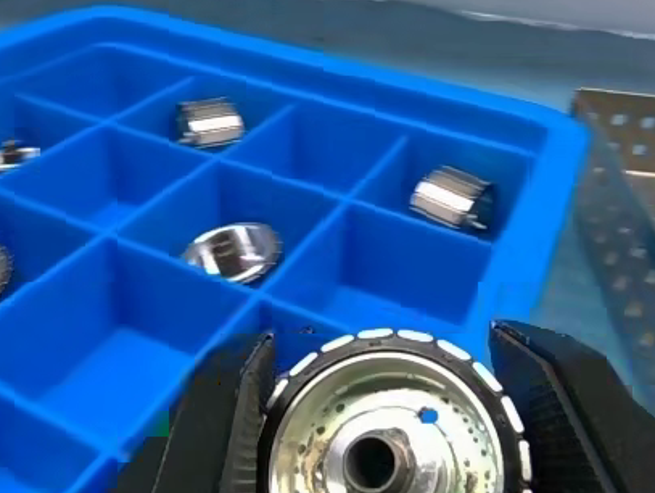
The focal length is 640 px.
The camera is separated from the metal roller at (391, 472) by 83 mm.
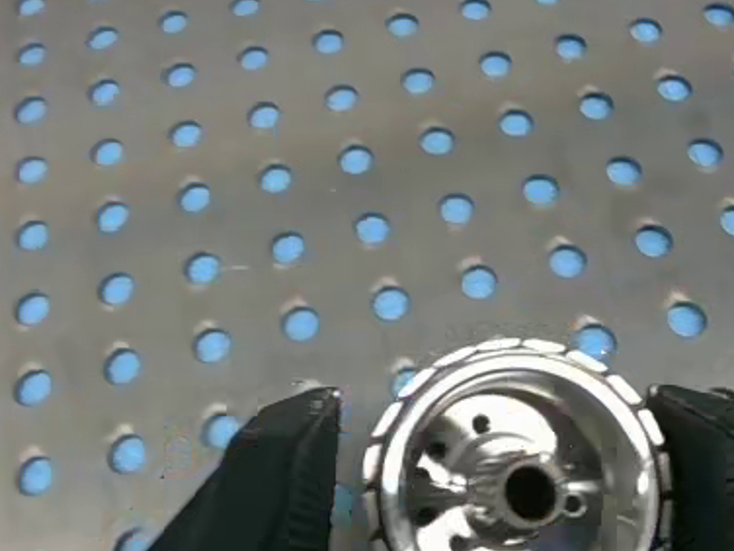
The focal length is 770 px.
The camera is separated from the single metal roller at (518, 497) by 91 mm.
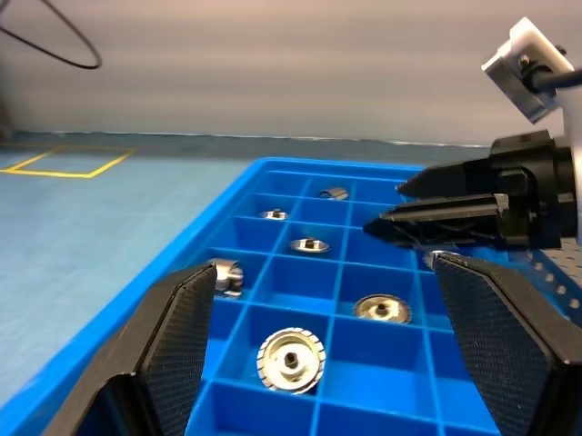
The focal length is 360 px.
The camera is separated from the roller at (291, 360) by 195 mm.
